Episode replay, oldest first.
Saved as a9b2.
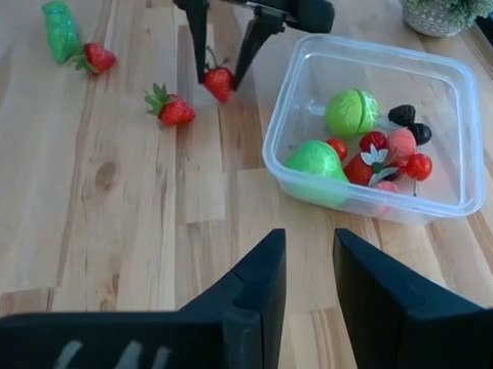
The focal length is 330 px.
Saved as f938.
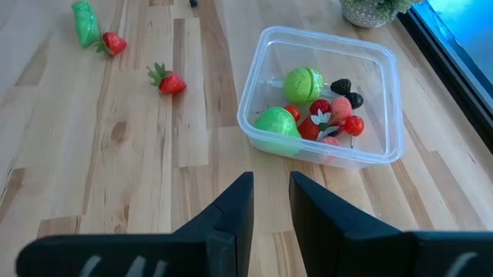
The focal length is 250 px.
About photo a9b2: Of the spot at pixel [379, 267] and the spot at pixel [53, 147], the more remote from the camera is the spot at pixel [53, 147].
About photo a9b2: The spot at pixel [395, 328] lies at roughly 60 mm from the camera.
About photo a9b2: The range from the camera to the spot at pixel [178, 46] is 402 mm.
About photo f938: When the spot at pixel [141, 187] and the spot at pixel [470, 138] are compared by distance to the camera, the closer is the spot at pixel [141, 187].
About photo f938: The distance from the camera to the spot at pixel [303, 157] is 296 mm.
